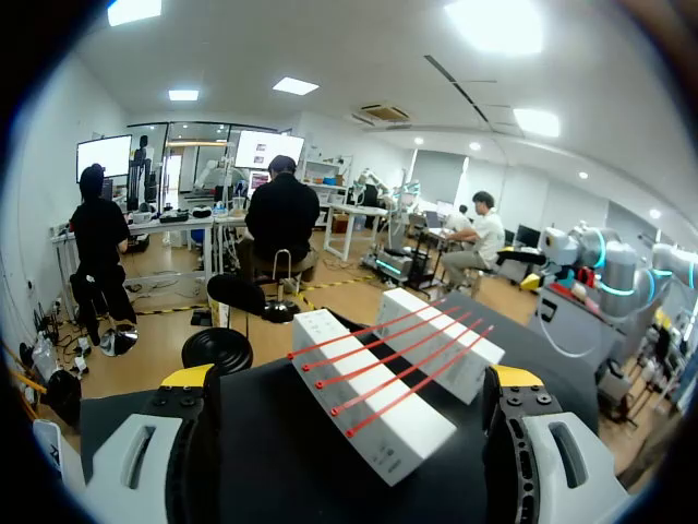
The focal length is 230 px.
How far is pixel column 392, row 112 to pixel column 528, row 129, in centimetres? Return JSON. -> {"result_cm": 236.0}
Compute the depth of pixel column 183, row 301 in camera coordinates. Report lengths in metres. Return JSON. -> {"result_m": 1.649}
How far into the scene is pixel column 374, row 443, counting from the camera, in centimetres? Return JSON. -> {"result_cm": 21.4}
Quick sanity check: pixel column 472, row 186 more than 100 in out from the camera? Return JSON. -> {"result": true}
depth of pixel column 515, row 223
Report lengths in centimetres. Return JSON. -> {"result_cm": 405.6}
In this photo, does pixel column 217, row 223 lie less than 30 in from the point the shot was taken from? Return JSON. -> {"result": false}
